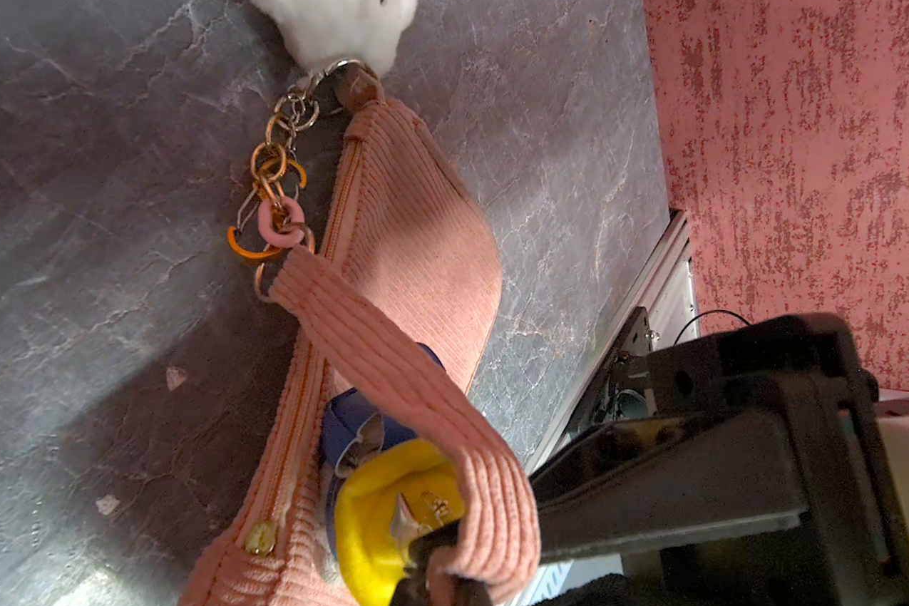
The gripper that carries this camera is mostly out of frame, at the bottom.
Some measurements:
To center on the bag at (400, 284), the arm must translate left.
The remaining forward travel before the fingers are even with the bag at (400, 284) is 17.6 cm.
